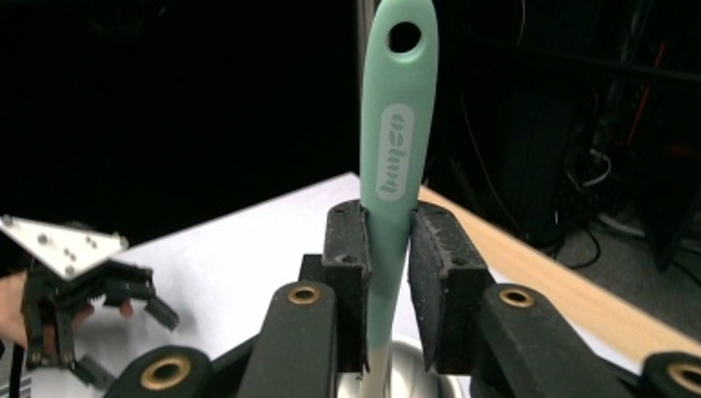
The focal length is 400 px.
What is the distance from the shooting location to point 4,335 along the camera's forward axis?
1.171ft

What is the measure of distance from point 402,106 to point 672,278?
172.9 cm

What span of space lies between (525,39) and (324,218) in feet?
3.430

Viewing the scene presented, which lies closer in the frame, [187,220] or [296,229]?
[296,229]

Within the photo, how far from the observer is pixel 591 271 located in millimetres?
1429

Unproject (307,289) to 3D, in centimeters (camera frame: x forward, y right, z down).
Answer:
(7.1, -0.8, 1.6)

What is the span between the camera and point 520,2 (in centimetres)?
124.5

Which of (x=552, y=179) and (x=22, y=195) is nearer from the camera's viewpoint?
(x=22, y=195)

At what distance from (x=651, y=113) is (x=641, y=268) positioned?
0.581 m

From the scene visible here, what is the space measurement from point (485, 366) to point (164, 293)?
51.3 centimetres

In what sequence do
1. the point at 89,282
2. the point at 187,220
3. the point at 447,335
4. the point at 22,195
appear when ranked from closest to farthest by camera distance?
1. the point at 447,335
2. the point at 89,282
3. the point at 22,195
4. the point at 187,220

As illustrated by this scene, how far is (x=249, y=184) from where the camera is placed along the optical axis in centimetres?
132.2

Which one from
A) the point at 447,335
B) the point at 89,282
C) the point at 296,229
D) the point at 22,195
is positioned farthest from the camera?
the point at 22,195

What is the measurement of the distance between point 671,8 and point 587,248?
0.884 metres

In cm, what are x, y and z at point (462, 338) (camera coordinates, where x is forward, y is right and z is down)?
(7.5, 2.1, 2.7)

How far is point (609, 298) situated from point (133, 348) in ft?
1.857

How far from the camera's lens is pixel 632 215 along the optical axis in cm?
167.9

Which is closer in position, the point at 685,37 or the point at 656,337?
the point at 656,337

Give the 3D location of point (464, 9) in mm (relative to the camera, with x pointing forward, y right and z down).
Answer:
(1258, 361, -600)

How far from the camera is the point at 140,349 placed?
1.408 ft

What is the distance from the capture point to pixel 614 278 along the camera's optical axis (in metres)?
1.389

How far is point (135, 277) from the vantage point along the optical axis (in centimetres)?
41.8

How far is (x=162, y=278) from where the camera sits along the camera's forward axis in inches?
20.69
